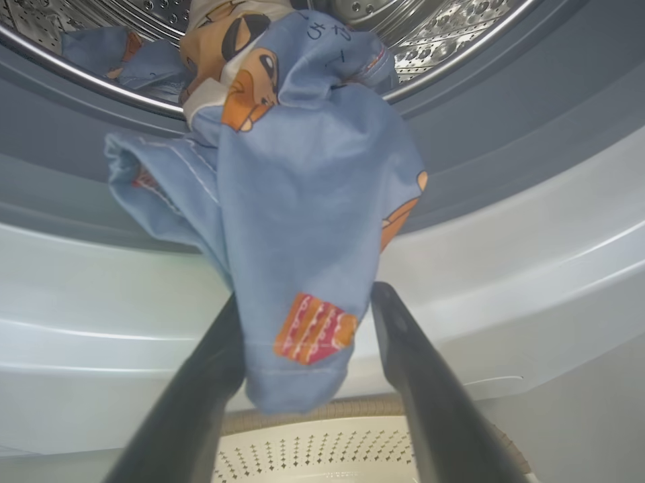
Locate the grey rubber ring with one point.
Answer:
(565,86)

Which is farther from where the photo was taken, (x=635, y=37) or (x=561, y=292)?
(x=561, y=292)

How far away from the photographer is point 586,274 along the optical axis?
167 millimetres

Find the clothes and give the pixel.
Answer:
[297, 202]

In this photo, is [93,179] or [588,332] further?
[588,332]

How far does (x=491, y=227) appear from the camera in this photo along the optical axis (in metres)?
0.156

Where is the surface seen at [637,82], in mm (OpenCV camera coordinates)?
(99, -50, 102)

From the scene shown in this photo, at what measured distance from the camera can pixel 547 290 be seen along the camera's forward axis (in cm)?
17.5

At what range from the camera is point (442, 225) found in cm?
15.4

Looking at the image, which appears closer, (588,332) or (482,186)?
(482,186)

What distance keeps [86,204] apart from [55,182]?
0.013 m

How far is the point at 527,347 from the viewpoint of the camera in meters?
0.228

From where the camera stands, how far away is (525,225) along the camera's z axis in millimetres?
156

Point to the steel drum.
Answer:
(451,33)

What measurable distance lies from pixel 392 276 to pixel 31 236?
166 millimetres

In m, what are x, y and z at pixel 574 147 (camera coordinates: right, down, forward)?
(0.094, -0.035, 0.124)

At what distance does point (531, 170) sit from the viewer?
0.132 meters

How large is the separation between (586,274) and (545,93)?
9.9 cm

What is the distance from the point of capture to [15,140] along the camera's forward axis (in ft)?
0.378
